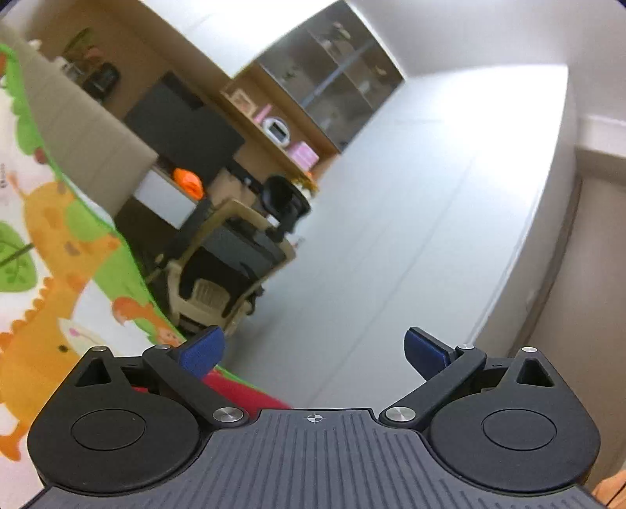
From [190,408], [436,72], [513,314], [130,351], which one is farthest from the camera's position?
[436,72]

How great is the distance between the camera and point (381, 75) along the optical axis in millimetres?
2112

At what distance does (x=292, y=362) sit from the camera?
127.0 centimetres

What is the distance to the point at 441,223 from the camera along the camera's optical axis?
1140 mm

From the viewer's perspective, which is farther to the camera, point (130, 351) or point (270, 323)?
point (270, 323)

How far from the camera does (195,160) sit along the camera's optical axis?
1.580 meters

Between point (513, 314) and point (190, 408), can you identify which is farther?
point (513, 314)

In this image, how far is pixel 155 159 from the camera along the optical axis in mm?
1136

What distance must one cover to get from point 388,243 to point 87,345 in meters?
1.184

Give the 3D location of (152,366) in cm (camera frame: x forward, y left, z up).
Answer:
(7.5, 5.0, -3.3)

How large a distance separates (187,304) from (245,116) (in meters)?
1.211

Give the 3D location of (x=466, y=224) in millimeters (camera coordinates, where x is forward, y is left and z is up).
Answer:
(1049, -601, 137)

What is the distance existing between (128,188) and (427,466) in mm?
1398

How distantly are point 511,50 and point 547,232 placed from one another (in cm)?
138.5

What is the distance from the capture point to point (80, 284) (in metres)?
0.433

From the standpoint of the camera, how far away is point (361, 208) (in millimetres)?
1549

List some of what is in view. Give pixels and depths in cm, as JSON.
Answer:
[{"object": "office chair", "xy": [231, 266], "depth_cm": 123.6}, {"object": "white wall", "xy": [430, 215], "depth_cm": 120.0}]

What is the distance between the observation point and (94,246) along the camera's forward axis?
1.744 ft
